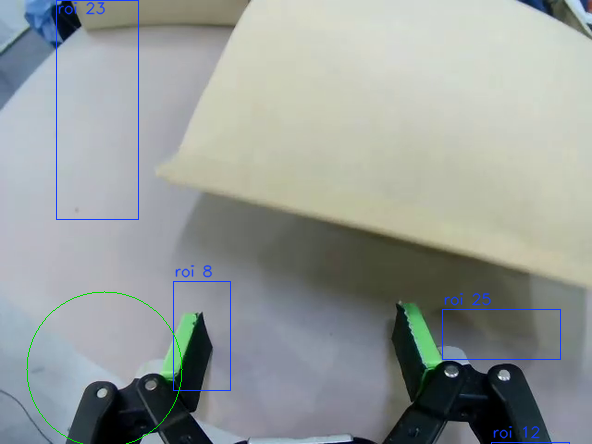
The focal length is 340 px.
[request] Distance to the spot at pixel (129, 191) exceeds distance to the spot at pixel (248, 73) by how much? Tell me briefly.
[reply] By about 4.7 cm.
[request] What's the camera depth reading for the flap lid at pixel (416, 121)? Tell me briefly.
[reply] It's 13.6 cm away.
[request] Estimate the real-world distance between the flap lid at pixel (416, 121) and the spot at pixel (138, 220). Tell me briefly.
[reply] approx 16.3 cm
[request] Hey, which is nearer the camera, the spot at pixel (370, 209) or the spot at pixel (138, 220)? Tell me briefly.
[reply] Going with the spot at pixel (370, 209).
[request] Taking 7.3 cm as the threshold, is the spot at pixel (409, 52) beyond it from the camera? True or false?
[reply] True
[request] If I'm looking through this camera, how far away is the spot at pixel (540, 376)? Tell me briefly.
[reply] Looks like 13.8 cm.
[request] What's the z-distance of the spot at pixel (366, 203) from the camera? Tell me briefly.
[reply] Looks like 12.7 cm.
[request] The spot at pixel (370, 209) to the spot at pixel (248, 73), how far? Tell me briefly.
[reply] roughly 9.0 cm
